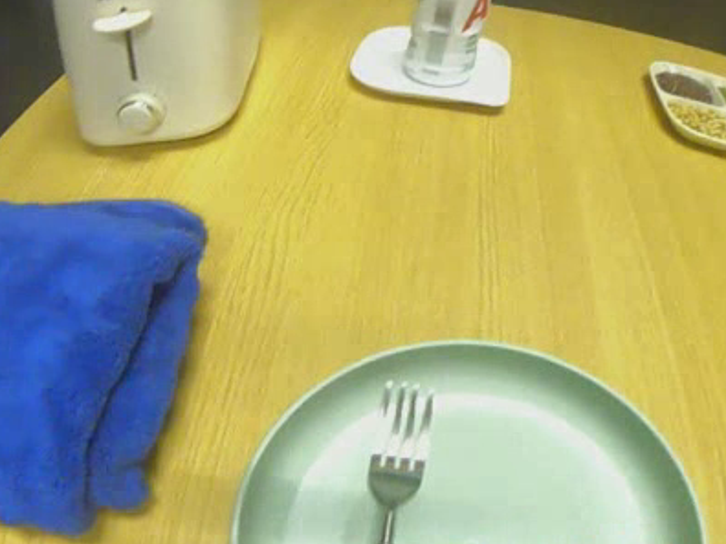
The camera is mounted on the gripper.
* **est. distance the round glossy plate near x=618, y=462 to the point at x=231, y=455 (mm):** 174
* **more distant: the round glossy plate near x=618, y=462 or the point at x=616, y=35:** point at x=616, y=35
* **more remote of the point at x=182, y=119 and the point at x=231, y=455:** point at x=182, y=119
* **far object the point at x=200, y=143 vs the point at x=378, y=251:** point at x=200, y=143
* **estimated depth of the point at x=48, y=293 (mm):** 233
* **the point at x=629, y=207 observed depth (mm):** 392
